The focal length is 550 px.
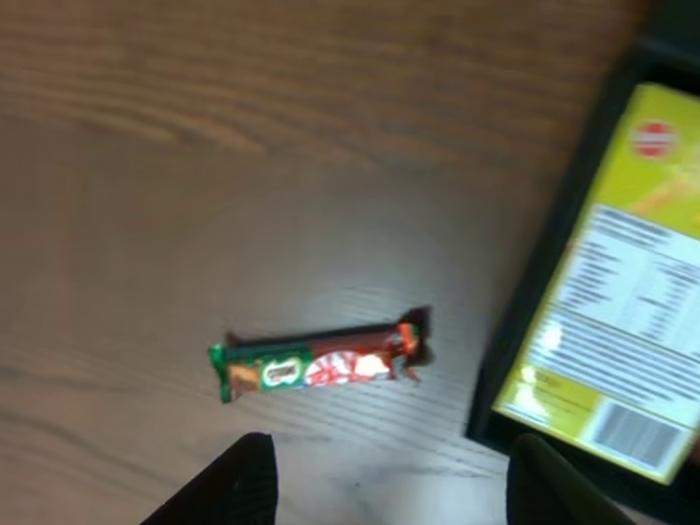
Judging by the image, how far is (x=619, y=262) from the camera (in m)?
0.209

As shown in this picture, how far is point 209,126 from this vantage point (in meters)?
0.350

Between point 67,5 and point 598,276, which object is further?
point 67,5

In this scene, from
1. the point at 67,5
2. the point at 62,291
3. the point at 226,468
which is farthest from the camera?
the point at 62,291

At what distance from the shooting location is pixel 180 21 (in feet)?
1.125

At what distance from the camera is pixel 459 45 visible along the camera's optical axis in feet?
0.966

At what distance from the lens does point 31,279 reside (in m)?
0.420

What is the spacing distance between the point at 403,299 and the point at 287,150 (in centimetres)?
11.4

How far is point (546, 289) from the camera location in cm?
22.4

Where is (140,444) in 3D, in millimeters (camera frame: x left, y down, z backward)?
(156, 136, -420)

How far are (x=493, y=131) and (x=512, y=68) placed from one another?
0.034 meters

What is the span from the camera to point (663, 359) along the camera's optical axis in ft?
0.698

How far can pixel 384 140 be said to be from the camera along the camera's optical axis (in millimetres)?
317

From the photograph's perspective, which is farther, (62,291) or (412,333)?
(62,291)

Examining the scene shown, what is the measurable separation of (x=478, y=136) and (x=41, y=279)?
328 millimetres

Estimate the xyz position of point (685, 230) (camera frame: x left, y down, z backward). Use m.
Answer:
(-0.127, -0.012, -0.199)

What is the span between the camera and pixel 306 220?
0.342m

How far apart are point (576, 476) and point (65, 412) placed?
450mm

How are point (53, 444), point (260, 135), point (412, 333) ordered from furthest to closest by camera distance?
point (53, 444), point (260, 135), point (412, 333)

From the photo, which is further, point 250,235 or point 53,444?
point 53,444

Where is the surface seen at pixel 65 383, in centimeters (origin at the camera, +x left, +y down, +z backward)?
(21.5, 9.2, -43.1)

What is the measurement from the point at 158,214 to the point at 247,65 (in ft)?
0.378

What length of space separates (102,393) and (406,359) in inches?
9.52
